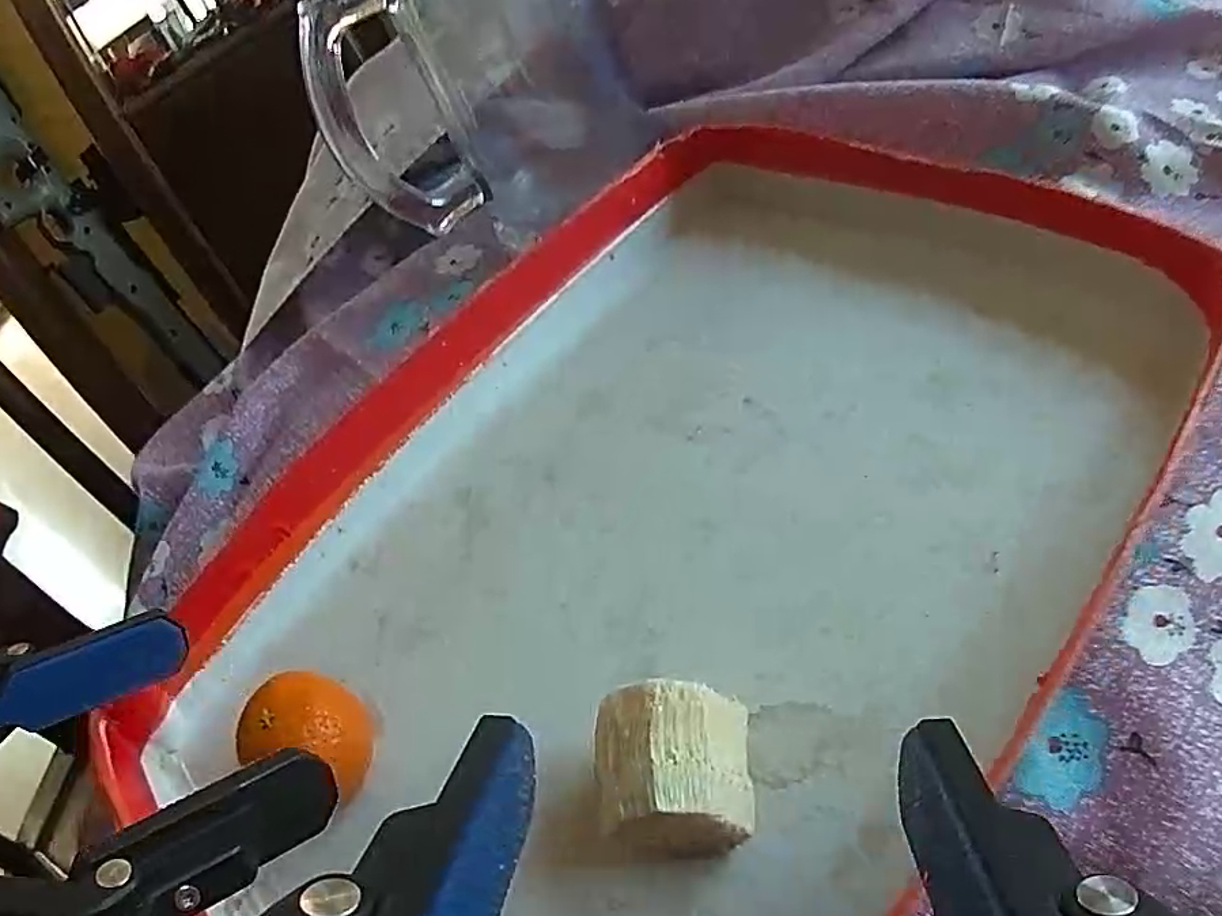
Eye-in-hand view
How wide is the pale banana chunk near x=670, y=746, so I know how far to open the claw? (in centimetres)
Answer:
Around 3.0 cm across.
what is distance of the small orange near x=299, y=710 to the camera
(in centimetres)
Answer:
The small orange near x=299, y=710 sits about 17.9 cm away.
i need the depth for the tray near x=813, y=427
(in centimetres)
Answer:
Its depth is about 22.8 cm.
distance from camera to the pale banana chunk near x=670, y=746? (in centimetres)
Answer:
That's 15.5 cm.
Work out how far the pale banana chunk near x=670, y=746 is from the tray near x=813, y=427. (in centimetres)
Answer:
About 10.6 cm, straight-line.
